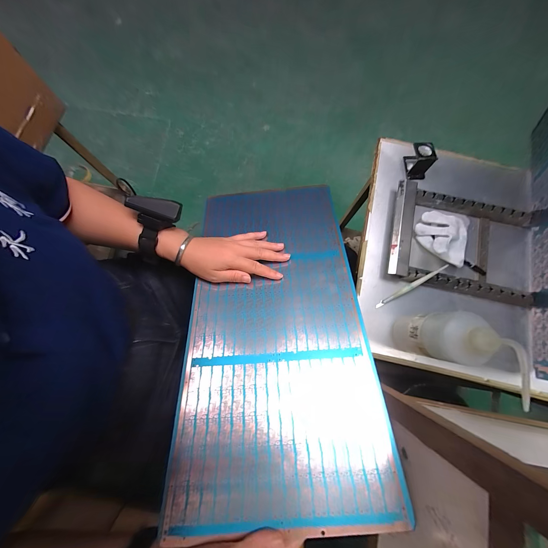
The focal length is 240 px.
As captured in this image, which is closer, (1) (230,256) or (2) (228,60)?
(1) (230,256)

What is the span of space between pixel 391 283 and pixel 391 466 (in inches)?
11.93

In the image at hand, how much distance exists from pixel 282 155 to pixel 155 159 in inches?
21.90

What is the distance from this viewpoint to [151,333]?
36.6 centimetres

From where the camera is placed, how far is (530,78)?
118.6 cm

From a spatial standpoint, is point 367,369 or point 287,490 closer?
point 287,490

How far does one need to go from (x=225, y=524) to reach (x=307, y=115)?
1.497 meters

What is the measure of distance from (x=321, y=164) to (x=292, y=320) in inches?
37.90

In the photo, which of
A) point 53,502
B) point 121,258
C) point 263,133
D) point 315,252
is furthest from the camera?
point 263,133

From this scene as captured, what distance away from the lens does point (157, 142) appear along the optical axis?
1.049 meters

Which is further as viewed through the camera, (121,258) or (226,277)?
(121,258)

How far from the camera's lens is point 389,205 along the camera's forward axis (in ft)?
1.641

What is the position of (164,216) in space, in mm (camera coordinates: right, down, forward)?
(-157, -83, 343)

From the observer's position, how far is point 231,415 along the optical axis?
0.934 feet

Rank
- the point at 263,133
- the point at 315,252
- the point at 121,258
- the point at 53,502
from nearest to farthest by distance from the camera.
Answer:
the point at 53,502 → the point at 315,252 → the point at 121,258 → the point at 263,133

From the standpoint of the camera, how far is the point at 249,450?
265 millimetres

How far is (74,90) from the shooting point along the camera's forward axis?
1.082m

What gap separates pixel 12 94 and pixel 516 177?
3.256 ft

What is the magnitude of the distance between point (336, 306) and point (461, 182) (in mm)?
429

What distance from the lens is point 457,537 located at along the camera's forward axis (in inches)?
7.60

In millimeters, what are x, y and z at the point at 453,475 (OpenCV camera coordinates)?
(156, 175, 209)

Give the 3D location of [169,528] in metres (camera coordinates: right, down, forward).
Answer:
(-0.101, 0.247, 0.232)

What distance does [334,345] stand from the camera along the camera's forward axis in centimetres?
32.5
